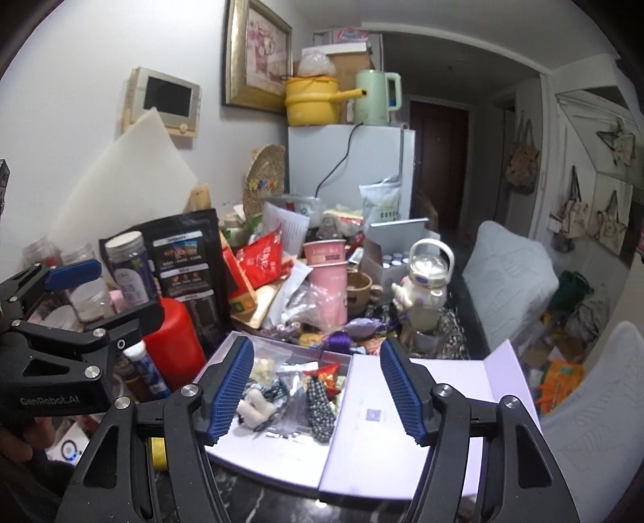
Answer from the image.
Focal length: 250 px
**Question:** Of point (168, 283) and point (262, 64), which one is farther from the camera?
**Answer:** Point (262, 64)

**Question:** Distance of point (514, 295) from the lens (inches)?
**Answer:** 18 inches

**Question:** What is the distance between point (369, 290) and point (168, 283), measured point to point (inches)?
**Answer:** 16 inches

